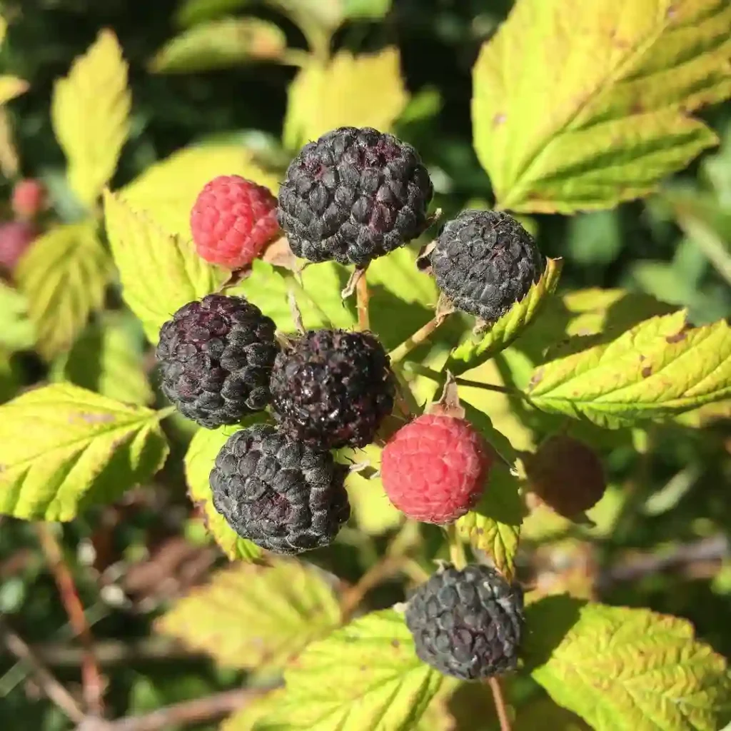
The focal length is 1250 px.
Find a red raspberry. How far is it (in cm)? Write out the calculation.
Location: (435, 467)
Edges: (397, 506), (476, 430)
Size in the image = sqrt((476 - 397)^2 + (506 - 430)^2) = 110 px
Real size: about 1.1 cm
Distance from the camera = focal length * real size / size in the image = 1250 * 1.1 / 110 = 12.5 cm
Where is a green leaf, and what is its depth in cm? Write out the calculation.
Location: (255, 614)
Edges: (157, 629), (335, 601)
Size in the image = sqrt((335 - 157)^2 + (629 - 601)^2) = 180 px
Real size: about 2.7 cm
Distance from the camera = focal length * real size / size in the image = 1250 * 2.7 / 180 = 18.8 cm
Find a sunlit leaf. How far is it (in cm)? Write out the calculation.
Location: (92, 116)
Edges: (85, 203), (101, 31)
Size in the image = sqrt((101 - 85)^2 + (203 - 31)^2) = 173 px
Real size: about 2.7 cm
Distance from the camera = focal length * real size / size in the image = 1250 * 2.7 / 173 = 19.5 cm
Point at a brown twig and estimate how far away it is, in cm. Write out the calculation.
Location: (73, 617)
Edges: (43, 522), (101, 712)
Size in the image = sqrt((101 - 43)^2 + (712 - 522)^2) = 199 px
Real size: about 3.3 cm
Distance from the camera = focal length * real size / size in the image = 1250 * 3.3 / 199 = 20.7 cm
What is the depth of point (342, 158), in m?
0.12
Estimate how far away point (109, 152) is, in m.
0.20
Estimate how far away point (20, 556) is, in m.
0.22
